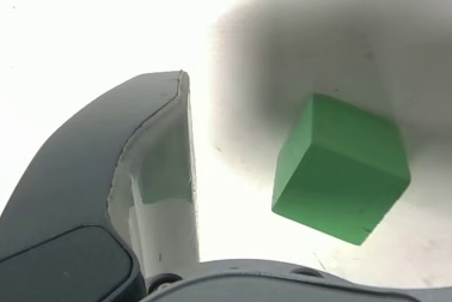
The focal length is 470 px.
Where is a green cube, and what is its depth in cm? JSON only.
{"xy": [342, 173], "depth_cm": 17.5}
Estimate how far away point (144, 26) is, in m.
0.21
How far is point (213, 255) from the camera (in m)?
0.28
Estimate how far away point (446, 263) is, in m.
0.24
